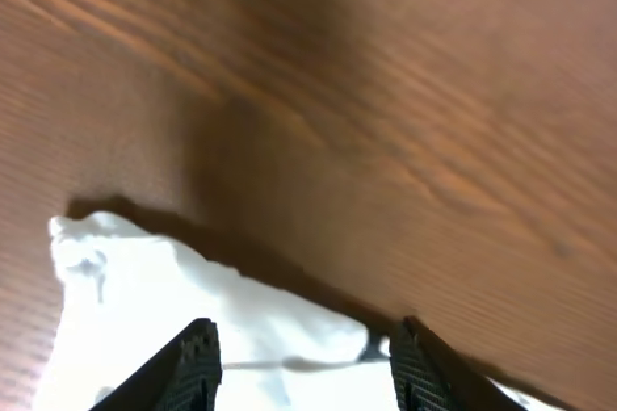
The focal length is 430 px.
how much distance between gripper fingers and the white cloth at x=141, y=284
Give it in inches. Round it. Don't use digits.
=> Five inches.
